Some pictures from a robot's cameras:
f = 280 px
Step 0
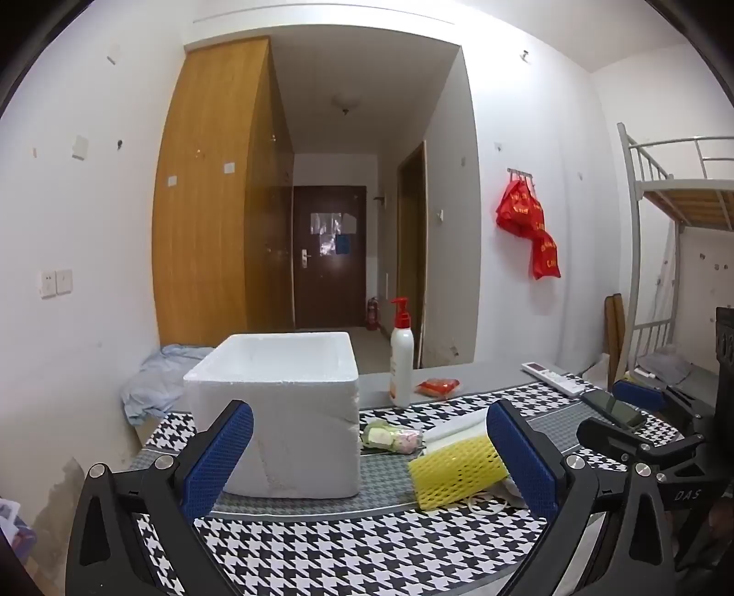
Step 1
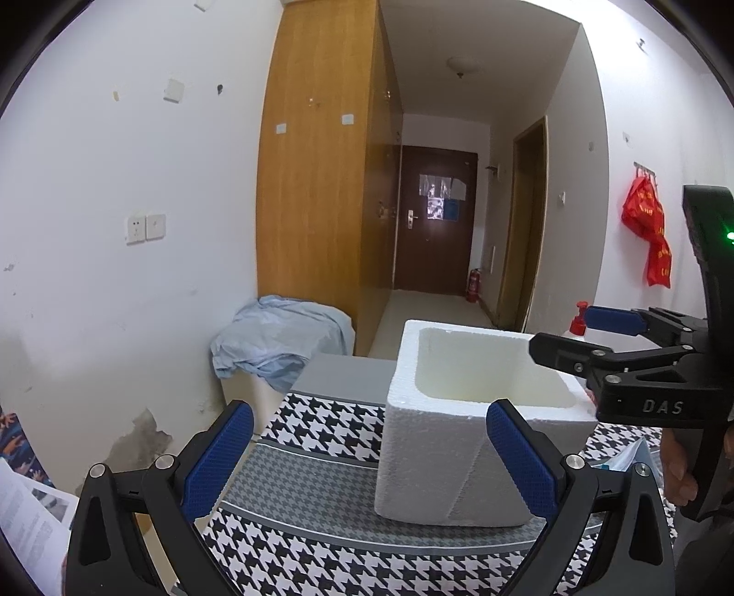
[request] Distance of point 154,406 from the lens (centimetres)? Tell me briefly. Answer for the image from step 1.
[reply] 79.3 centimeters from the camera.
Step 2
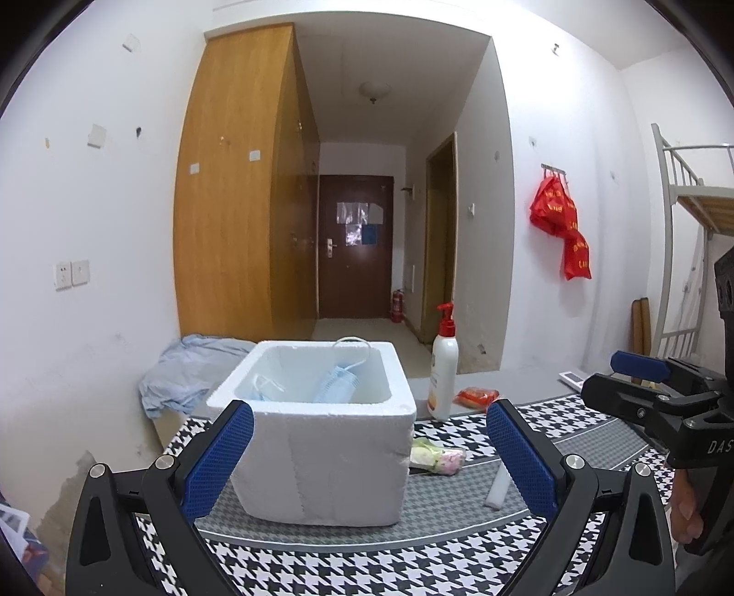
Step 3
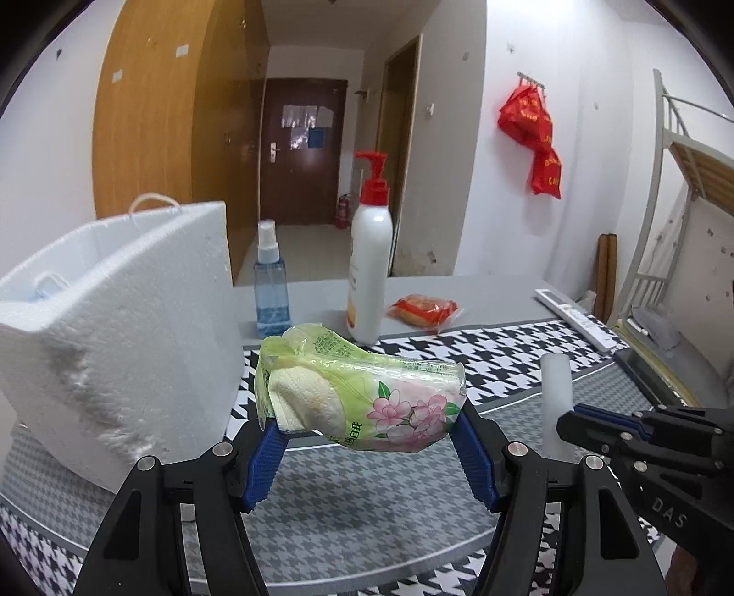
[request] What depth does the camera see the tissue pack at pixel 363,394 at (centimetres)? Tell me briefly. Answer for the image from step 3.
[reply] Estimated at 9.7 centimeters.
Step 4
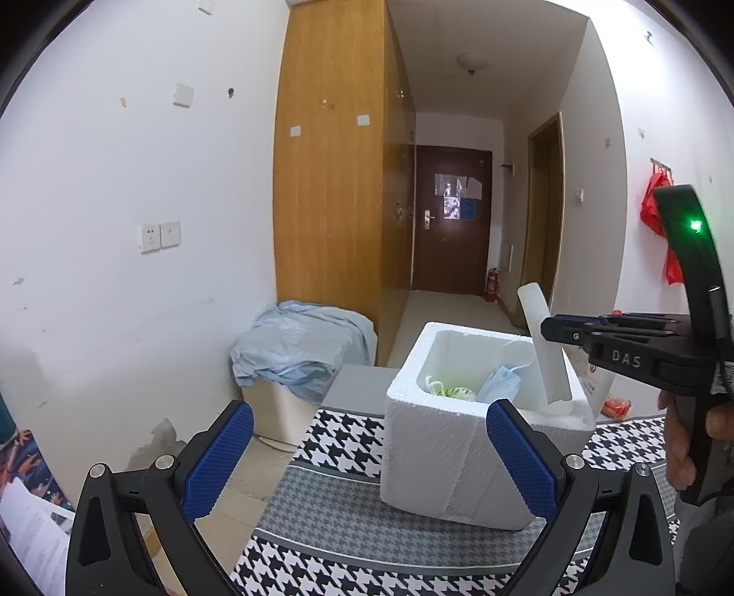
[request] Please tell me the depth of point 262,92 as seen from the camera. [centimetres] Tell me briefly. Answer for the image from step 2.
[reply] Close to 109.7 centimeters.
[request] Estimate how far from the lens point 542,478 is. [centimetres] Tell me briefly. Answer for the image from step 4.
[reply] 6.3 centimeters.
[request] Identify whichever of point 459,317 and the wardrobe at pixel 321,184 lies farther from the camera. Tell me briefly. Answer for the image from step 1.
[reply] Point 459,317, it's more distant.
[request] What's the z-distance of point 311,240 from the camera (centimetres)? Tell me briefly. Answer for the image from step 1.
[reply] Around 140.1 centimeters.
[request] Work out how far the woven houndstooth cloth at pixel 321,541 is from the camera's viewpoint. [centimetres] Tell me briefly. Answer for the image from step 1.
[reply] Somewhere near 21.3 centimeters.
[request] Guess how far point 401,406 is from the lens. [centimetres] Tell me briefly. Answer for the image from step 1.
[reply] 18.6 centimeters from the camera.
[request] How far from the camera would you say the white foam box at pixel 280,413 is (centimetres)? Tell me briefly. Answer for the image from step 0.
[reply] That's 25.0 centimeters.
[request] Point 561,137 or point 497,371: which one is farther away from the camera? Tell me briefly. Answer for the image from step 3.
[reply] My answer is point 561,137.
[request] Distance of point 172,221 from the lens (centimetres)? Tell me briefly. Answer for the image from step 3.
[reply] 12.7 centimeters.
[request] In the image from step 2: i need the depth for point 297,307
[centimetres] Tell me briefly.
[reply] 228.7 centimeters or so.
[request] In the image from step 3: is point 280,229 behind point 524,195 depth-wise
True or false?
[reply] True
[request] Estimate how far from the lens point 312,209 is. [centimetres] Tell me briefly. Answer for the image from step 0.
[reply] It's 371.8 centimeters away.
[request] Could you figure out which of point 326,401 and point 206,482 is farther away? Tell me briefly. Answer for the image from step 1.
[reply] Looks like point 326,401.
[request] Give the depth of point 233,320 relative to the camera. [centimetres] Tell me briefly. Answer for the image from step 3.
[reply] The depth is 22.5 centimeters.
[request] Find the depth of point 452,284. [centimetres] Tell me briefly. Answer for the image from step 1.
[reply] It's roughly 386.2 centimeters from the lens.
